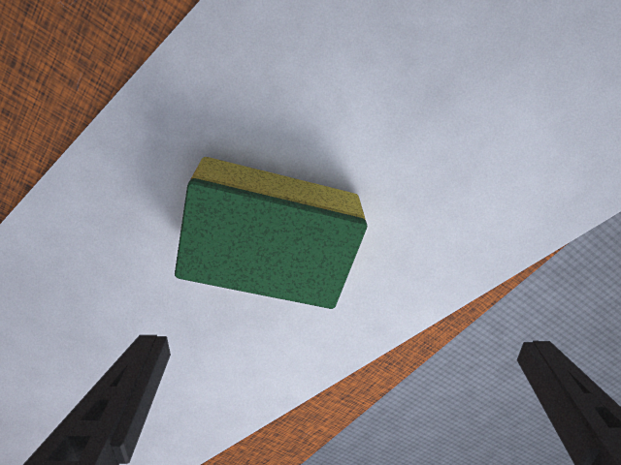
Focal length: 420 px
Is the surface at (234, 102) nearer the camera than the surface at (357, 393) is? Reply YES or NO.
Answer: YES
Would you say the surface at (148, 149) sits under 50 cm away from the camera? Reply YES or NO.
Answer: YES
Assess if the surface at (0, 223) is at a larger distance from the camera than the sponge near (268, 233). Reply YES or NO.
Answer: YES
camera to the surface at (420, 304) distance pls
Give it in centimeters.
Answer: 29.2 cm
